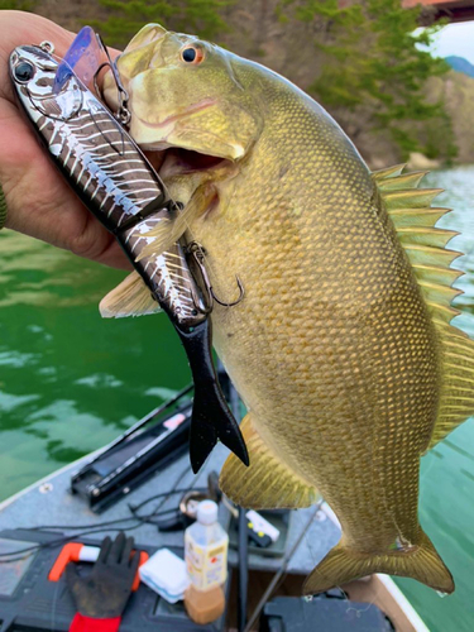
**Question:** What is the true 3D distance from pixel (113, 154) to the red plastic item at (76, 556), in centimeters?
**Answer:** 79.8

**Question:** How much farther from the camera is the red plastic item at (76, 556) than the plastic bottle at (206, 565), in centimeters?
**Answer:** 15.3

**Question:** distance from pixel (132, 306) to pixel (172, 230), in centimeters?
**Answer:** 10.8

